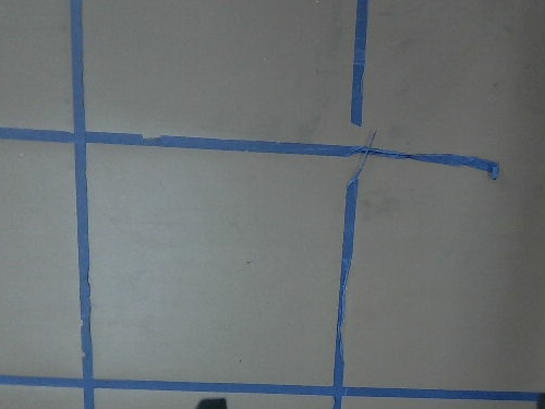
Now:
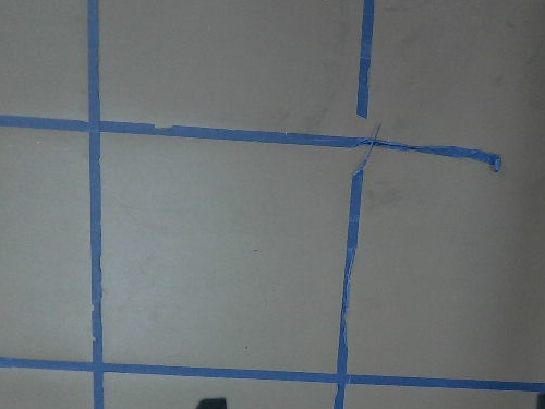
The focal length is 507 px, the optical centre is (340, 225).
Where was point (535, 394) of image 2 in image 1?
[535, 402]
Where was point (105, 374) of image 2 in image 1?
[95, 391]
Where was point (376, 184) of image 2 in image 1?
[371, 194]
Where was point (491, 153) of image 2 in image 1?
[488, 160]
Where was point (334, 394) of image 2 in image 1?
[330, 407]
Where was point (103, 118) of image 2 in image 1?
[88, 129]
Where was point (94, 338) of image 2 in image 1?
[83, 354]
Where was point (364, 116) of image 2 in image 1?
[359, 124]
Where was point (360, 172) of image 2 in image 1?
[354, 182]
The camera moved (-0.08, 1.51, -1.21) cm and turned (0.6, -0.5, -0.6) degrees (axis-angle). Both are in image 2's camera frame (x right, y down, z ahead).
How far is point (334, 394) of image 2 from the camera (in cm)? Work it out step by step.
Match in image 1: (330, 407)
Lens distortion: small
With the camera's turn undone = (330, 407) rotated by (-0.6, 0.5, 0.6) degrees = (332, 413)
Parallax in y = 413 - 394 = 19 px
Pixels from centre = 413 - 225 = 188 px
Depth = (focal length × move down - pixels from centre × move ahead) / parallax = (507 × 1.51 - 188 × (-1.21)) / 19 = (765.57 - (-227.48)) / 19 = 993.05 / 19 = 52.3 cm
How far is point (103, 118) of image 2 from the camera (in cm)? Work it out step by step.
Match in image 1: (88, 129)
Lens distortion: small
With the camera's turn undone = (88, 129) rotated by (-0.6, 0.5, 0.6) degrees = (95, 132)
Parallax in y = 132 - 118 = 14 px
Pixels from centre = 132 - 225 = -93 px
Depth = (focal length × move down - pixels from centre × move ahead) / parallax = (507 × 1.51 - (-93) × (-1.21)) / 14 = (765.57 - 112.53) / 14 = 653.04 / 14 = 46.6 cm
